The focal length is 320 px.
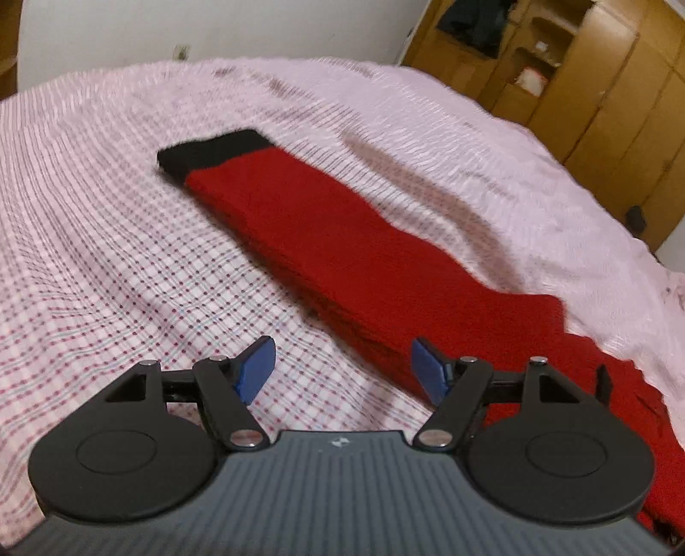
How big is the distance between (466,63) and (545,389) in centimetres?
338.6

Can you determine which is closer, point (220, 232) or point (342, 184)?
point (220, 232)

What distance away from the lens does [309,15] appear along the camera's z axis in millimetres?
1587

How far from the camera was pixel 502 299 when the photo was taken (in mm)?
251

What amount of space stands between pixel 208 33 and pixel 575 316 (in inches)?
72.91

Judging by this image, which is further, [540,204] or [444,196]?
[540,204]

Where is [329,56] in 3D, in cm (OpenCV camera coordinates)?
(-12.1, -164.0, 204.1)

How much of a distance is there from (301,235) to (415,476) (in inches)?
7.37

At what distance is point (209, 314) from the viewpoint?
0.17m

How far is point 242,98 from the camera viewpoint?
1.153ft

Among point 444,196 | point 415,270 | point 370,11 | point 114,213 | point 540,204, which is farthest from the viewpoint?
point 370,11

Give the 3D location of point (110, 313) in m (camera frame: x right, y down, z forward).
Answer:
(-0.129, 0.023, 0.141)

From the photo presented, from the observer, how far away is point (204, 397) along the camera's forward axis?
76 millimetres

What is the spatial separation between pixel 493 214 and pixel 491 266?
0.439 feet

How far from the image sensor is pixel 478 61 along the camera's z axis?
2.42 m

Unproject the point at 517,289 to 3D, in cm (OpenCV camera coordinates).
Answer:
(16.1, 1.7, 26.9)

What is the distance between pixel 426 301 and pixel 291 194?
0.13 m

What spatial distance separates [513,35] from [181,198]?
334.0 cm

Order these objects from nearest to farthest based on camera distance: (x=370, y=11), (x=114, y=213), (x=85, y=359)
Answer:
(x=85, y=359) < (x=114, y=213) < (x=370, y=11)

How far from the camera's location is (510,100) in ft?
7.13

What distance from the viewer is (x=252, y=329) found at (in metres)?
0.17

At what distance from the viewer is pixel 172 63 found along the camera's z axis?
0.40 m

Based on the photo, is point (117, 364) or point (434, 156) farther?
point (434, 156)
